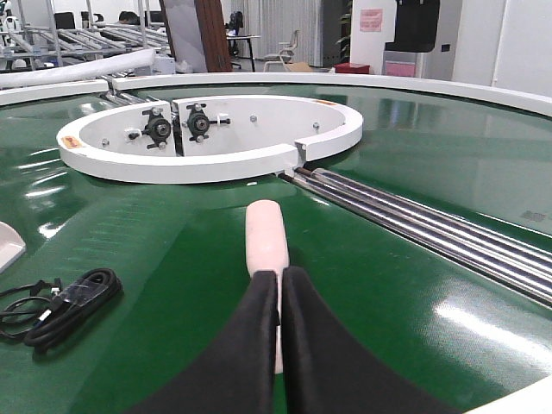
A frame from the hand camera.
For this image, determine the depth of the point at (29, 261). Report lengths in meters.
Roughly 0.480 m.
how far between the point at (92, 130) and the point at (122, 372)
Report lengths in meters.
Roughly 0.713 m.
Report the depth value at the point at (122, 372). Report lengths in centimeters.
Roughly 33.1 cm.
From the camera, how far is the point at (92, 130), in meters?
Roughly 0.927 m.
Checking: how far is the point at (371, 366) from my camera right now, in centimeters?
Roughly 7.2 cm.
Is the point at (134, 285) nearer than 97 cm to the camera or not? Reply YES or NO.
YES.
